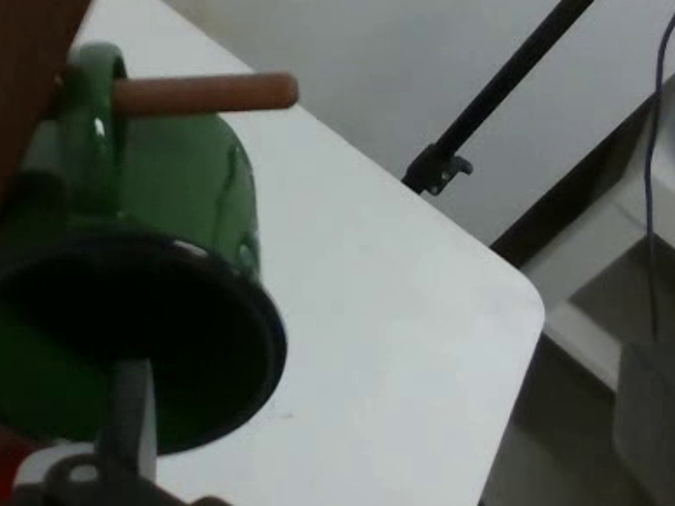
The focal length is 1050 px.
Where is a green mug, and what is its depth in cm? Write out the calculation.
Position in the image: (122, 251)
Edges: (0, 209), (283, 341)
Apparent span = √((283 − 0)² + (341 − 209)²) = 312 px
Physical span ≈ 8.5 cm
Distance from the camera = focal length × physical span ÷ apparent span = 1050 × 8.5 ÷ 312 = 28.6 cm
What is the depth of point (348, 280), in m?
0.662
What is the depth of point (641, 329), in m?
1.289
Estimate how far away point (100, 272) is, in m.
0.313
